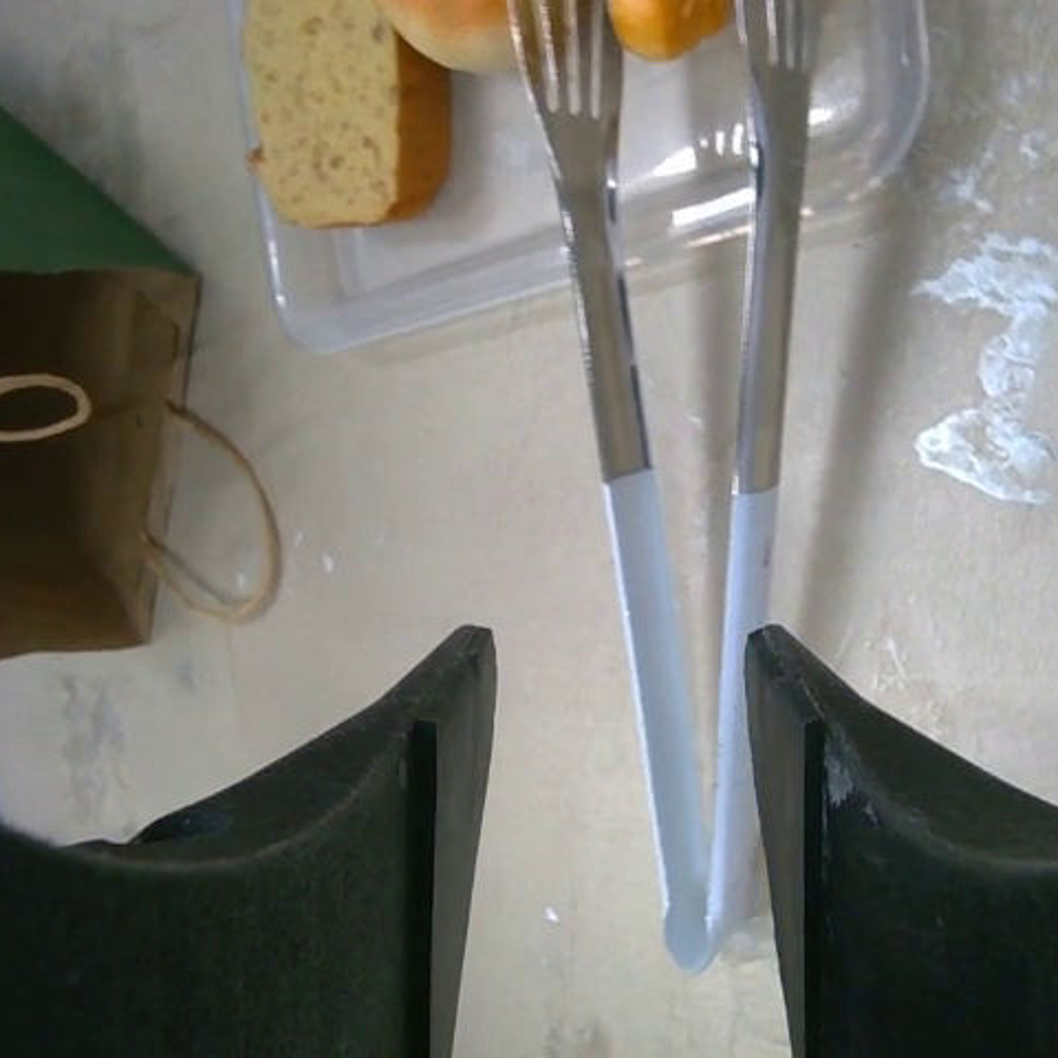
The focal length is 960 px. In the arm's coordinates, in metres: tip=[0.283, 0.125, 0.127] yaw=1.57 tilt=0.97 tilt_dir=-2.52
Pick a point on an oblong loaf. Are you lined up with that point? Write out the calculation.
Oblong loaf: at (349, 98)
Where the gripper would land, going straight down: (920, 548)
Gap right in the image ~ -0.176 m
Gap up in the image ~ 0.129 m
Image right, in the arm's axes = (cos(yaw), sin(yaw)) = (cos(1.57), sin(1.57)) = (0.001, 1.000)
Image up, in the arm's axes = (-sin(yaw), cos(yaw)) = (-1.000, 0.001)
Move = gap right * image right + gap up * image up = -0.176 * (0.001, 1.000) + 0.129 * (-1.000, 0.001) = (-0.129, -0.176) m
New position = tip + move = (0.283, 0.125) + (-0.129, -0.176) = (0.154, -0.051) m
Distance to move = sqrt((-0.129)**2 + (-0.176)**2) = 0.218 m
Lined up (within 0.02 m)? 0.218 >= 0.02, so no
